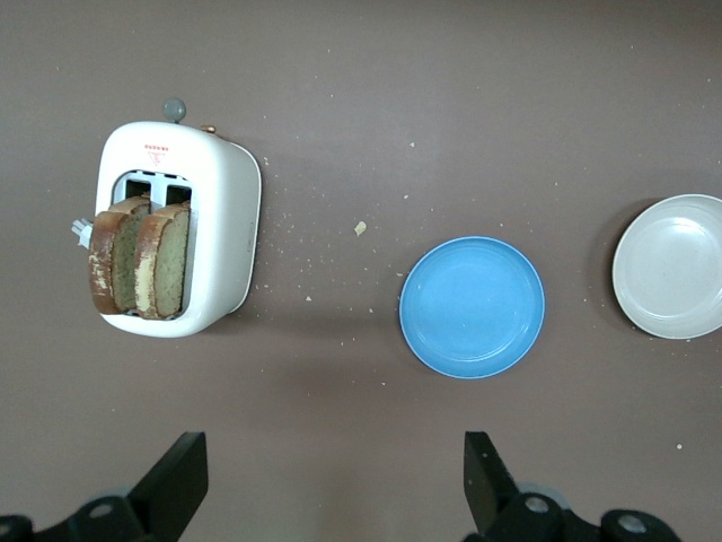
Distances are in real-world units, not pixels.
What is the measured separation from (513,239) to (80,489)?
2.454 feet

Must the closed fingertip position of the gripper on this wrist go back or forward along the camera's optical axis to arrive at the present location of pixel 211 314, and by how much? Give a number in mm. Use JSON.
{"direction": "forward", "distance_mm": 312}

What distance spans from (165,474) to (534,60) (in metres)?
0.63

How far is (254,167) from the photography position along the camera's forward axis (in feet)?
1.86

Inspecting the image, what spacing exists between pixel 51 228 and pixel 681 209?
34.20 inches

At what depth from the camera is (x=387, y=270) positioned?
614 mm

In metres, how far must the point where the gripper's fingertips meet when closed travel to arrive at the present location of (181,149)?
0.37

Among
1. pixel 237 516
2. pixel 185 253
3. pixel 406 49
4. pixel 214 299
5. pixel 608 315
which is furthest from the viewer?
pixel 237 516

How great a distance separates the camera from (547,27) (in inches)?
22.33

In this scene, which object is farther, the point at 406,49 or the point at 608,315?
the point at 608,315

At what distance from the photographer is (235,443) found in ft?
2.14

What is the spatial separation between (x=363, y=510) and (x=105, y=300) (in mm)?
496

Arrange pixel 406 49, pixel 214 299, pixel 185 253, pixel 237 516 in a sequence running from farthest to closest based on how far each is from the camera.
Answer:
pixel 237 516
pixel 406 49
pixel 214 299
pixel 185 253

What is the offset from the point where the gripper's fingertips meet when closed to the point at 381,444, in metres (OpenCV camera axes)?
(0.036, 0.190, 0.488)

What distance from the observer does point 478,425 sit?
2.125ft

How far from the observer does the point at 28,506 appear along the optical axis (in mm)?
669

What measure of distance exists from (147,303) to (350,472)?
419 mm

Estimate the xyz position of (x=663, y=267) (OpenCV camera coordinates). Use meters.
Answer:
(0.417, -0.012, 0.604)

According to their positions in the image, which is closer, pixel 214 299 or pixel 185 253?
pixel 185 253

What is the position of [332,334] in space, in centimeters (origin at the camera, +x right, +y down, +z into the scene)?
(-4.7, 8.5, 62.7)

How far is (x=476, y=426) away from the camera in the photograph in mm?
648

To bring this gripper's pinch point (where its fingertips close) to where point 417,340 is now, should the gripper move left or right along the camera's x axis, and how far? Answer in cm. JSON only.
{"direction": "right", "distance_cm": 8.5}

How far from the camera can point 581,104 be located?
0.58 m

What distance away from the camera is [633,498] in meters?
0.67

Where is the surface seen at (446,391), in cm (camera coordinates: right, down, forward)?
(11.9, 16.9, 64.0)

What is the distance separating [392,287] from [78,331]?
45.6 centimetres

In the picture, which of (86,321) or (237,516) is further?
(237,516)
